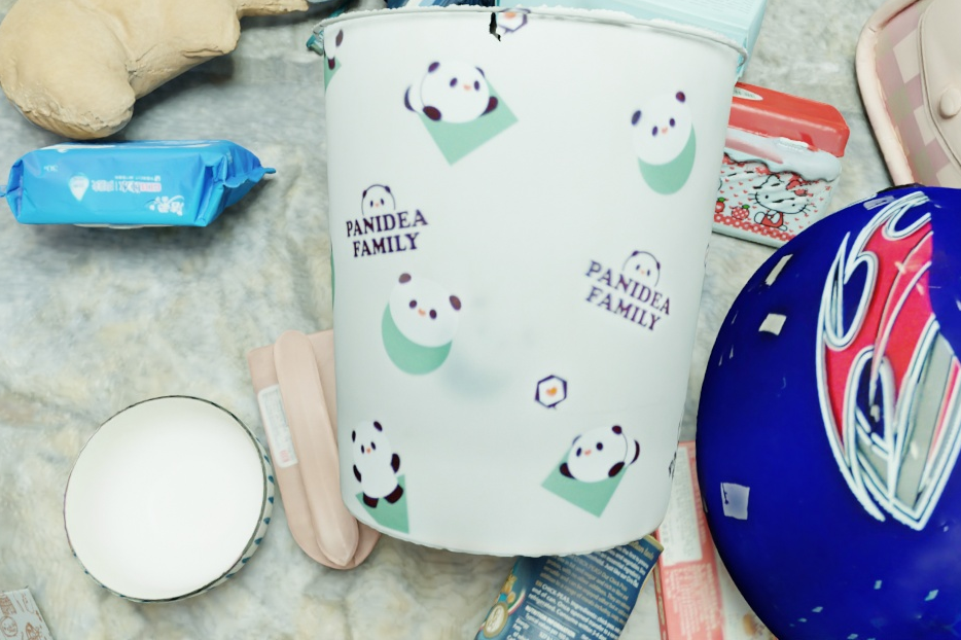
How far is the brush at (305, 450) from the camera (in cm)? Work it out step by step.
Edge pixels: (286, 331), (343, 570)
Physical span across the view: about 15.0 cm
Span in the image = sqrt((343 - 286)^2 + (570 - 331)^2) = 246 px
Focal length: about 940 px
Distance = focal length * physical span / span in the image = 940 * 15.0 / 246 = 57.3 cm
